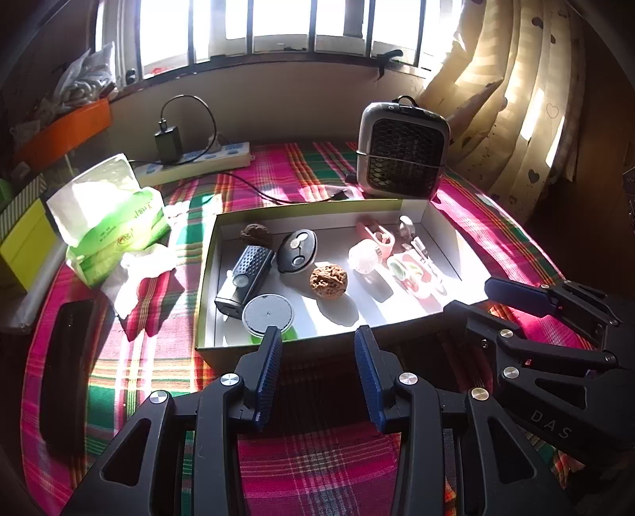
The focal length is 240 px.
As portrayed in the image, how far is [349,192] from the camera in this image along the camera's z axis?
0.332 metres

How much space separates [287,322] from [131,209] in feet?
0.806

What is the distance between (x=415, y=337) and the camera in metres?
0.177

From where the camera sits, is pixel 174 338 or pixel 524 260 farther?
pixel 524 260

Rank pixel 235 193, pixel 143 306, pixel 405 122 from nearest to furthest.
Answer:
1. pixel 143 306
2. pixel 405 122
3. pixel 235 193

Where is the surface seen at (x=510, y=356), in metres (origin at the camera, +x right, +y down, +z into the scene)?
(0.087, 0.039, 0.079)

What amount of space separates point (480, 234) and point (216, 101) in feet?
1.924

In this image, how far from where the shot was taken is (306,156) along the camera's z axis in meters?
0.431

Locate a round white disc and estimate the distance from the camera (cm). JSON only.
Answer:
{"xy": [268, 316], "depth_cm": 15.2}

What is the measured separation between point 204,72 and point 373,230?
0.523 meters

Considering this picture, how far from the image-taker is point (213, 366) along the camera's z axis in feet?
0.489

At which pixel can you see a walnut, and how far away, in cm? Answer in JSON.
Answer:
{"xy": [328, 281], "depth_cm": 18.9}

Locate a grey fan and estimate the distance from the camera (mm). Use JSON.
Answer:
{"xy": [403, 153], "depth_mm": 266}

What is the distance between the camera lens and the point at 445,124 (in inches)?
9.29

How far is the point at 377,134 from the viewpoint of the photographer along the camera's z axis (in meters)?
0.259

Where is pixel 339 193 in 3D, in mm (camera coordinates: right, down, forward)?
(30, -104, 321)

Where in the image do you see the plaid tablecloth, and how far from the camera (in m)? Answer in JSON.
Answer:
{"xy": [317, 469], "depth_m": 0.114}

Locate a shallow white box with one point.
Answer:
[247, 349]

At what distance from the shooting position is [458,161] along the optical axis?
532 mm

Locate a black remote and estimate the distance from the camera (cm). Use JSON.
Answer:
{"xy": [247, 279], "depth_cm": 18.5}

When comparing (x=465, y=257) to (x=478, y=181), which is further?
(x=478, y=181)

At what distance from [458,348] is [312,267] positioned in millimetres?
150

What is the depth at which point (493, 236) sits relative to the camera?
28.6 cm
